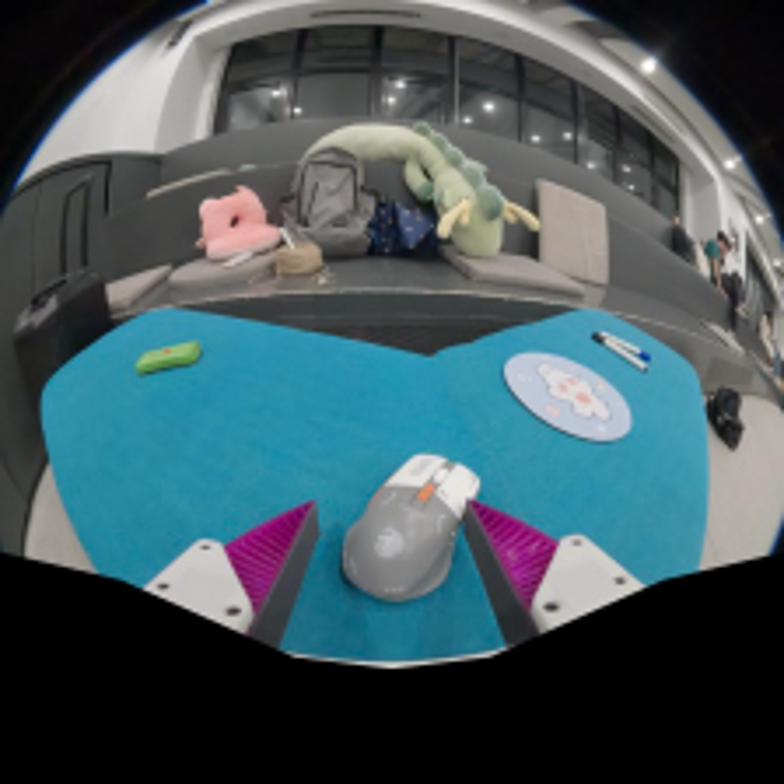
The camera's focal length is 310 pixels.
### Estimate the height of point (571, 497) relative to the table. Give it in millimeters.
0

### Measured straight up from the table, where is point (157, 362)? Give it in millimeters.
18

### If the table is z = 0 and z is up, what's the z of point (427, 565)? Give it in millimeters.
22

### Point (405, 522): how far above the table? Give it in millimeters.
33

